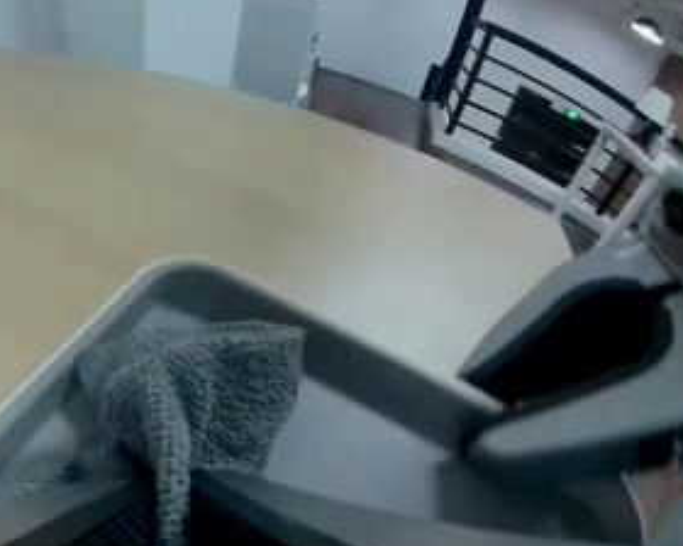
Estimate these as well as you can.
Q1. Please determine whether the grey cloth located at (196, 383) is closer to the camera than the tray located at (367, 369).
A1. Yes

Q2. Please determine how far apart the grey cloth located at (196, 383) and the tray located at (367, 369) are. (in centimetres) Just the number.
A2. 7.4

Q3. Could you estimate how far the spot at pixel (428, 244) is from the camera? (in centimetres) Just the number.
A3. 29.6

Q4. In this photo, does the spot at pixel (289, 405) lie less than 5.1 cm from the point the shot was taken from?
A4. No

Q5. From the camera's point of view, is the spot at pixel (389, 457) or the spot at pixel (174, 140) farther away?
A5. spot at pixel (174, 140)

